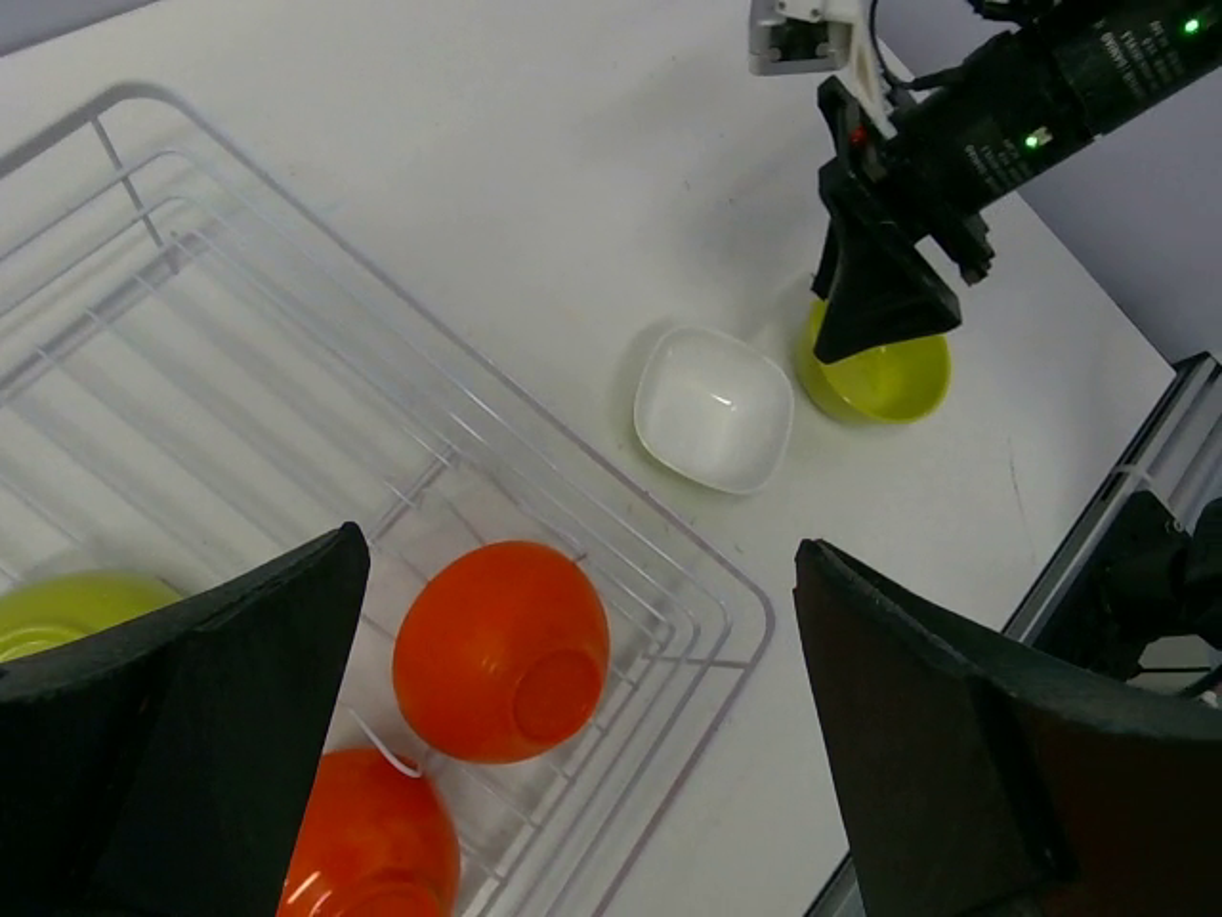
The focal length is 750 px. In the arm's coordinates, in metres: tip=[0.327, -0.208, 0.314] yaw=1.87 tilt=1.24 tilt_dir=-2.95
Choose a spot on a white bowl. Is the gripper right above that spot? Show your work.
White bowl: pixel (715, 402)
Spot straight below the gripper: (465, 649)
Error right in the picture ≈ 0.170 m
Error up in the picture ≈ 0.184 m
Picture right, in the arm's axes = (cos(yaw), sin(yaw)) = (cos(1.87), sin(1.87)) = (-0.295, 0.956)
Picture up, in the arm's axes = (-sin(yaw), cos(yaw)) = (-0.956, -0.295)
Move = error right × picture right + error up × picture up = 0.170 × (-0.295, 0.956) + 0.184 × (-0.956, -0.295) = (-0.226, 0.108) m
New position = tip + move = (0.327, -0.208) + (-0.226, 0.108) = (0.101, -0.100) m
Distance to move = √((-0.226)² + 0.108²) = 0.250 m
Lined up (within 0.02 m)? 0.250 ≥ 0.02, so no
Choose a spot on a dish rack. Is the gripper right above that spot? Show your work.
Dish rack: pixel (226, 390)
Spot straight below the gripper: (465, 649)
Error right in the picture ≈ -0.136 m
Error up in the picture ≈ 0.149 m
Picture right, in the arm's axes = (cos(yaw), sin(yaw)) = (cos(1.87), sin(1.87)) = (-0.295, 0.956)
Picture up, in the arm's axes = (-sin(yaw), cos(yaw)) = (-0.956, -0.295)
Move = error right × picture right + error up × picture up = -0.136 × (-0.295, 0.956) + 0.149 × (-0.956, -0.295) = (-0.102, -0.174) m
New position = tip + move = (0.327, -0.208) + (-0.102, -0.174) = (0.225, -0.382) m
Distance to move = √((-0.102)² + (-0.174)²) = 0.202 m
Lined up (within 0.02 m)? 0.202 ≥ 0.02, so no
